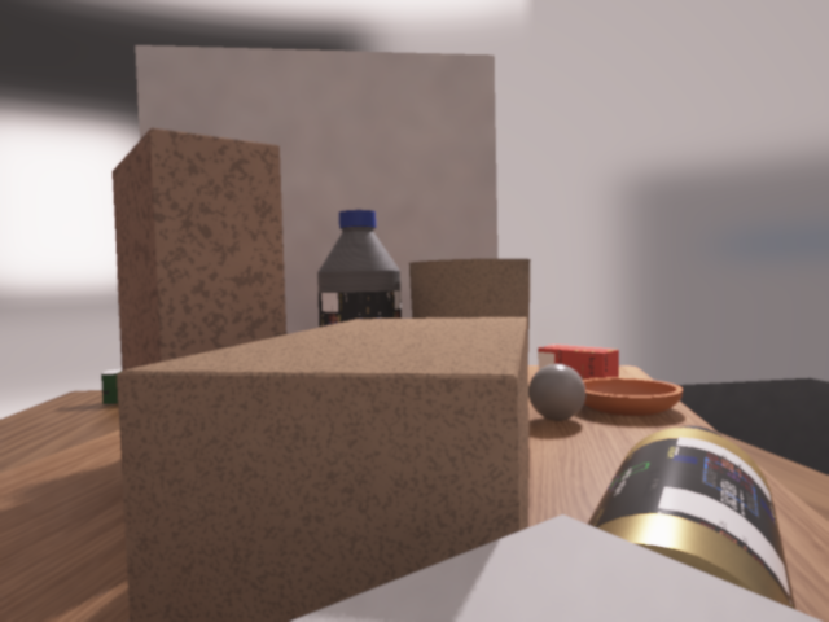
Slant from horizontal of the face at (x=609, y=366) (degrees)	90
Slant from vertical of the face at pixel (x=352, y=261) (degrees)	33
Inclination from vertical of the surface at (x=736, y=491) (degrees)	58
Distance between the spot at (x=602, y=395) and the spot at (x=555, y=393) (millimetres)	45
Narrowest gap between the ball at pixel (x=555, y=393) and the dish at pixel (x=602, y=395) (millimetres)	9
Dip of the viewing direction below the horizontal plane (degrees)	3
